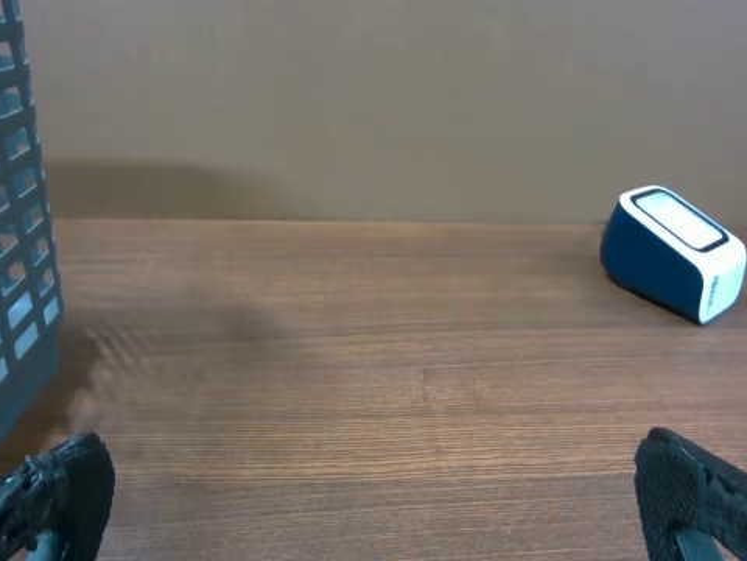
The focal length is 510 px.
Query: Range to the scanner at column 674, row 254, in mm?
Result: Approximately 447 mm.
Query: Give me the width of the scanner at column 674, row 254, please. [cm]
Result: I'd put it at 13.3 cm.
